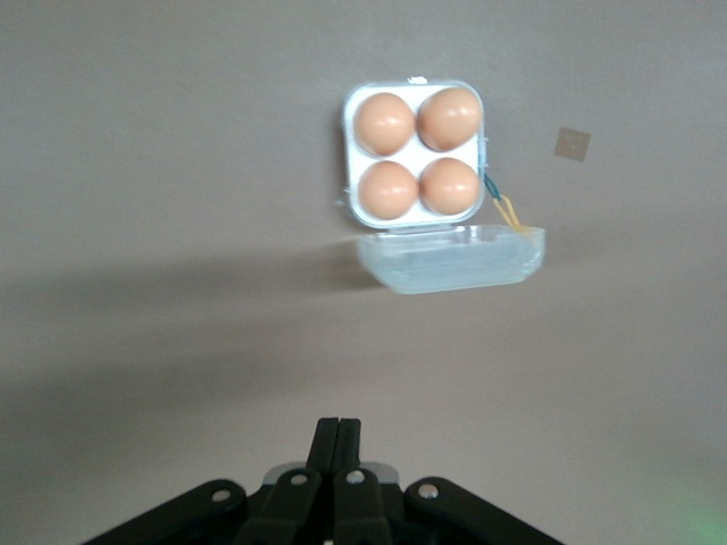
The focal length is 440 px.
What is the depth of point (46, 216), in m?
0.31
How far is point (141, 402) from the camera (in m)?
0.36
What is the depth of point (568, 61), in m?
0.35
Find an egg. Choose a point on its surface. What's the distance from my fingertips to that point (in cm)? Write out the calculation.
Where the fingertips would meet: pixel (339, 443), depth ≈ 16.4 cm
Egg: pixel (384, 124), depth ≈ 29.2 cm
Ahead = object depth − fingertip depth = 29.2 − 16.4 = 12.8 cm
Right of the fingertips ≈ 2.2 cm
Down from the fingertips ≈ -16.4 cm
Straight-line distance = √(ahead² + right² + down²) = √(12.8² + 2.2² + (-16.4)²) = 20.9 cm
